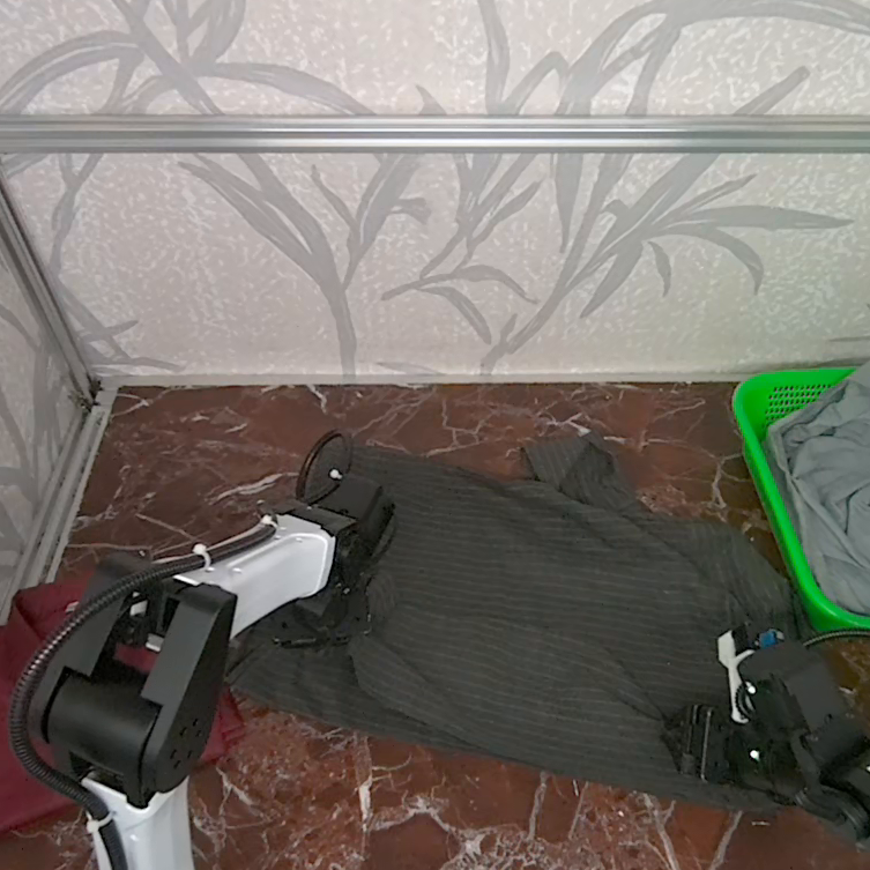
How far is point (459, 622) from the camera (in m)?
0.988
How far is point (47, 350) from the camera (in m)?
1.195
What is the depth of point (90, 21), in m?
0.894
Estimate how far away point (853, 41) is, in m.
0.918
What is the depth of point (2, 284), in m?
1.089
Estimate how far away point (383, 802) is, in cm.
87.0
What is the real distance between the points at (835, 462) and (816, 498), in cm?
7.8
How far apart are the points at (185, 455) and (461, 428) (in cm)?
38.4
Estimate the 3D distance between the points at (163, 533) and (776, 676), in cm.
75.3
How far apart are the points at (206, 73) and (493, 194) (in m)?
0.359
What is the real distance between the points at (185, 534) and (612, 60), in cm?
75.8
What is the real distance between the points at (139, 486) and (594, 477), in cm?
60.6
